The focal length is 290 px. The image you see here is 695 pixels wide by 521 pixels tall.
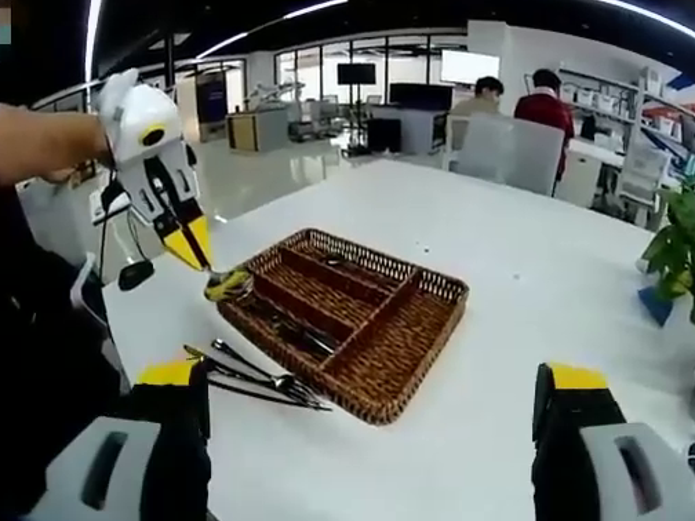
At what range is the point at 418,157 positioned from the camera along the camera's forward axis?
4036 millimetres

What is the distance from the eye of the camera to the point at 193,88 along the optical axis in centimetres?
531.5

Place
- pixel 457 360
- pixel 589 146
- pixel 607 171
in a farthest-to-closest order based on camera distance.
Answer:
pixel 589 146 → pixel 607 171 → pixel 457 360

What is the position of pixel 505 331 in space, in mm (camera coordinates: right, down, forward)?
(256, 122, 419)

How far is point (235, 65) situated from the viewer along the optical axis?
5.444m

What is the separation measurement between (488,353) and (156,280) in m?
0.659

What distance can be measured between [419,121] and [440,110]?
399 mm

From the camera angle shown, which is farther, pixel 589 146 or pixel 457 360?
pixel 589 146

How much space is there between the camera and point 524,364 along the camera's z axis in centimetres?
35.5

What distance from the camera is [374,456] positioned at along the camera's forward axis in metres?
0.266

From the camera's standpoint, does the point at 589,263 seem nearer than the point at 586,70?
Yes

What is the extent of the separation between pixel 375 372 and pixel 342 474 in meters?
0.147

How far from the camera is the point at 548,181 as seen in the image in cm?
92.2

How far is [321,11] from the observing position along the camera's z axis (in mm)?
3948

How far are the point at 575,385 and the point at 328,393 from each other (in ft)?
0.999

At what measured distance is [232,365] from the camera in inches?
14.83

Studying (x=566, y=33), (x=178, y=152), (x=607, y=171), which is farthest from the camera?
(x=566, y=33)

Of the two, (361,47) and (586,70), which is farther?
(361,47)

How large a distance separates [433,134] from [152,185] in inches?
174.64

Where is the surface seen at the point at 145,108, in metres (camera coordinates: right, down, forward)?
(-0.177, -0.124, 0.179)

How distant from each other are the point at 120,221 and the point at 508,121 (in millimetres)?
3894

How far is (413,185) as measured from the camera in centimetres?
97.0

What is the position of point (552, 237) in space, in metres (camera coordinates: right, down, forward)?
(0.560, -0.053, 0.656)
